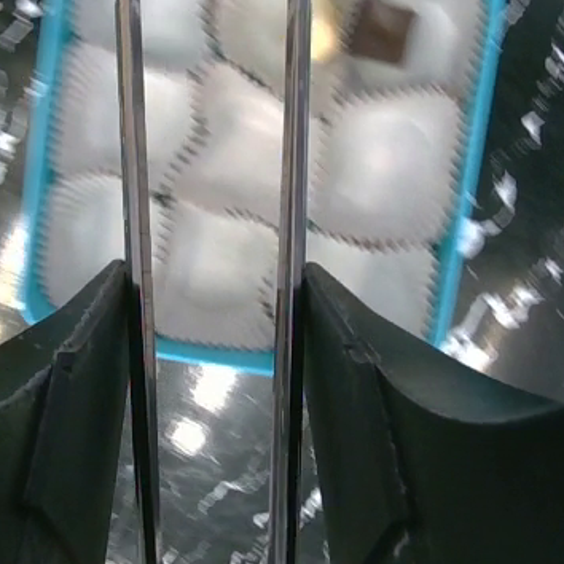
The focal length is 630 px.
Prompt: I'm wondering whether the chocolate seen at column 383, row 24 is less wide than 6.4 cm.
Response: yes

